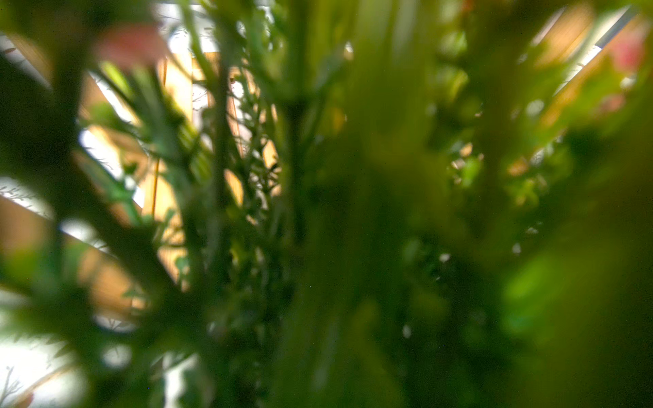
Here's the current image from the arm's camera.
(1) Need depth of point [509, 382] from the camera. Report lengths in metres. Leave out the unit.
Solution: 0.089
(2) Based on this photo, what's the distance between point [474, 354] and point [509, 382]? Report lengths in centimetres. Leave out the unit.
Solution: 1.3
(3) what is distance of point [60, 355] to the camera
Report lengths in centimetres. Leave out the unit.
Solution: 4.9
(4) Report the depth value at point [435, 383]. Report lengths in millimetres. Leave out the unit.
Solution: 68
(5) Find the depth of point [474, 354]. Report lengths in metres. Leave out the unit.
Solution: 0.096
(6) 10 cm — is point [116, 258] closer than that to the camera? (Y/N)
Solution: Y
